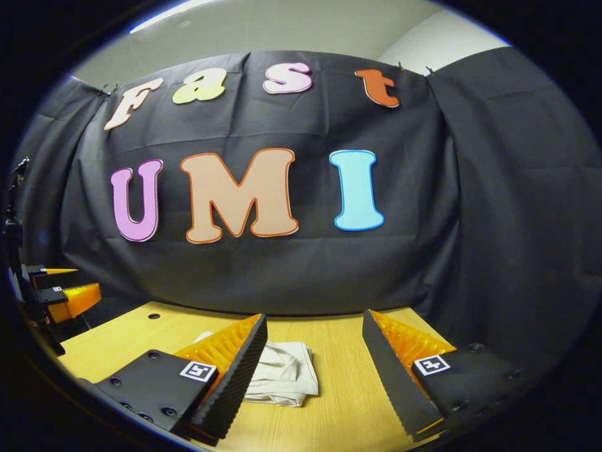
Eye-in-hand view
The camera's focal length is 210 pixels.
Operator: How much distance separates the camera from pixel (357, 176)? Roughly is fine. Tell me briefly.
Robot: Approximately 640 millimetres.
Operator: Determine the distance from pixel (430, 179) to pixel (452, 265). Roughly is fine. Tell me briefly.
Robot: Roughly 379 millimetres in a straight line.
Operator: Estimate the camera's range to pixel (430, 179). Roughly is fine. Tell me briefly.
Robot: 614 millimetres, roughly.
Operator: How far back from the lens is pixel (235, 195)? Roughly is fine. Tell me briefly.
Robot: Estimated at 622 millimetres.
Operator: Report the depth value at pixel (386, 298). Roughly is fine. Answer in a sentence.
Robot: I'd estimate 647 millimetres.
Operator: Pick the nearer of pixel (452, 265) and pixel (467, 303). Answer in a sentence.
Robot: Pretty sure it's pixel (467, 303).
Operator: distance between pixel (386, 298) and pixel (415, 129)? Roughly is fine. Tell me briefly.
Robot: About 739 millimetres.
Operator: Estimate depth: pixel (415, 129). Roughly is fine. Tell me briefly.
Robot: Estimated at 626 millimetres.
